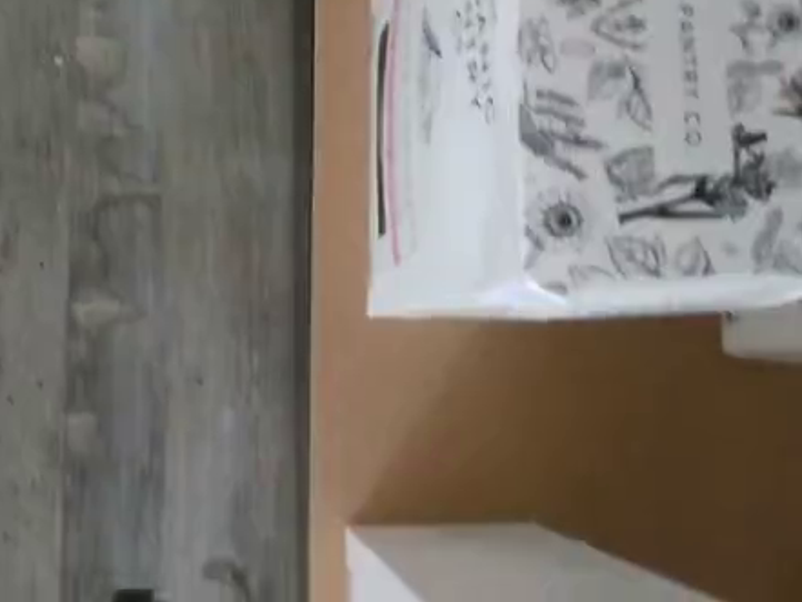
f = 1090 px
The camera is 0.39 m above the shelf.
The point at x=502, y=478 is 0.00 m above the shelf.
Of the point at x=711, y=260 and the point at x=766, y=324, the point at x=766, y=324 is lower.
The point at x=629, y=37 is 0.18 m above the shelf.
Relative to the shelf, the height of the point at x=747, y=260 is 0.19 m.
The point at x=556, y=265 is 0.18 m above the shelf.
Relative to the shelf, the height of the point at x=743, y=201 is 0.19 m.
